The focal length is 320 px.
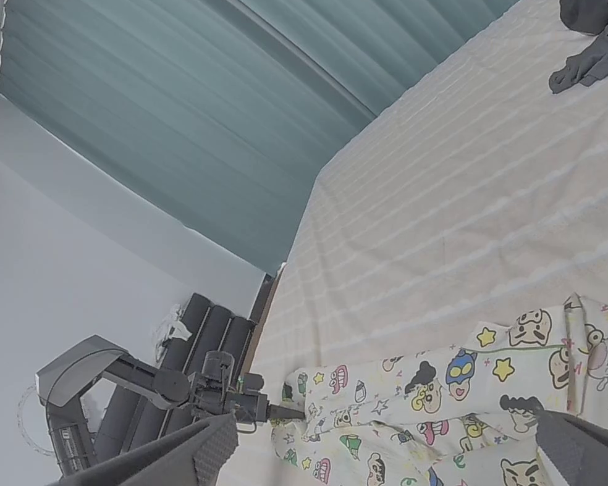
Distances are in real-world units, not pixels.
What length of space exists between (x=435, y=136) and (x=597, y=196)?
20.94 inches

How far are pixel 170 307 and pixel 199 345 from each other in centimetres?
35.8

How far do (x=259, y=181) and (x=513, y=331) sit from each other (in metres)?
2.016

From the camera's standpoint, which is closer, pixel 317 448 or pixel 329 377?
pixel 317 448

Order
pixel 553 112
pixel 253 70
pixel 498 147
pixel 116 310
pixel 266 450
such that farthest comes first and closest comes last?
1. pixel 116 310
2. pixel 253 70
3. pixel 266 450
4. pixel 498 147
5. pixel 553 112

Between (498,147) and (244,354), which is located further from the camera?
(244,354)

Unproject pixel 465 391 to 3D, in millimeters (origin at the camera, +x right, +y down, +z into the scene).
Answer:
(164, 158, 285)

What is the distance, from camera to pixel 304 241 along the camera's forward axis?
117.1 cm

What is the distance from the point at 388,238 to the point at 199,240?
7.196ft

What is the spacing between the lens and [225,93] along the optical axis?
1.731 meters

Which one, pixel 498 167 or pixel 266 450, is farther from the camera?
pixel 266 450

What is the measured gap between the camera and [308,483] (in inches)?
17.63

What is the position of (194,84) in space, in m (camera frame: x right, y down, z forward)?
(-0.644, -0.885, 1.729)

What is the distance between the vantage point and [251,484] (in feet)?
1.930

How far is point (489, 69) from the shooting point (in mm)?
709

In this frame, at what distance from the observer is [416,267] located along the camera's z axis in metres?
0.530

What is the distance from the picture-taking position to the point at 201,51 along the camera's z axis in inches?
62.12

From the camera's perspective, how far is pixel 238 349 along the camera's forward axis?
237.1 cm

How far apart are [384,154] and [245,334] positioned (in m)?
1.917

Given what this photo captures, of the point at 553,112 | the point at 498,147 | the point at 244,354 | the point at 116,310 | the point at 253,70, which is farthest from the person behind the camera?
the point at 244,354

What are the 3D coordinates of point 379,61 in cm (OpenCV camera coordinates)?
(33.0, -88.0, 139.9)

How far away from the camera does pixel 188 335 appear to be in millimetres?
2220

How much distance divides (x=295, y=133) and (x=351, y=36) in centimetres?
63.5
